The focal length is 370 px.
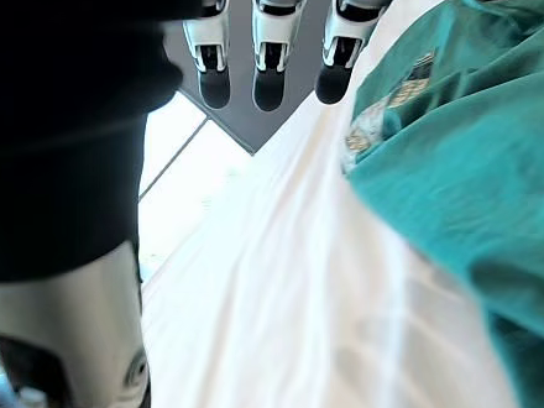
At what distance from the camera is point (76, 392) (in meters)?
0.077

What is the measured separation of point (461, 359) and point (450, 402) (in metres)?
0.019

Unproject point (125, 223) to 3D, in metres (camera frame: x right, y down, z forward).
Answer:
(-0.028, 0.004, 0.069)

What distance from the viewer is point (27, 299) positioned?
0.064 m

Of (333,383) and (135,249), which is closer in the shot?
(135,249)

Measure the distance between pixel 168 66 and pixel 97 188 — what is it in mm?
24

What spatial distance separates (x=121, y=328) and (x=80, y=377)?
0.012m

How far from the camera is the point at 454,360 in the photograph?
18.0cm

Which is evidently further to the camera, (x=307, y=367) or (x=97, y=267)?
(x=307, y=367)

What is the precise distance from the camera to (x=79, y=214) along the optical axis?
6.1cm

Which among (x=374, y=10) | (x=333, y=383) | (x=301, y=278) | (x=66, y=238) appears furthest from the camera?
(x=301, y=278)

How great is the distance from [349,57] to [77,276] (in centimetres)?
13.4

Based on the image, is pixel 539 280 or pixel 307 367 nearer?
pixel 539 280

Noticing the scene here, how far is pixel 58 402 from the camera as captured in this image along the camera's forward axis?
7.8 centimetres

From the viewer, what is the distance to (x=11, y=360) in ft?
0.244

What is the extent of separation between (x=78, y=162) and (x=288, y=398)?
0.771ft

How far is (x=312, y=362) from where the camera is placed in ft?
0.823

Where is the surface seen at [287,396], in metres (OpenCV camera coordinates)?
(0.009, 0.125, 0.250)

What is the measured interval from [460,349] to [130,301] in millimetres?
161

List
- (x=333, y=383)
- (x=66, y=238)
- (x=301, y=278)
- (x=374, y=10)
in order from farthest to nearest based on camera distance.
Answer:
(x=301, y=278) > (x=333, y=383) > (x=374, y=10) > (x=66, y=238)

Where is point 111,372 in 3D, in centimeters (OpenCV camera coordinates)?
(-3.5, 3.7, 8.1)

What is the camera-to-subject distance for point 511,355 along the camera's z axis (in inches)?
5.93

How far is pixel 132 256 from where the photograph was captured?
0.076 m
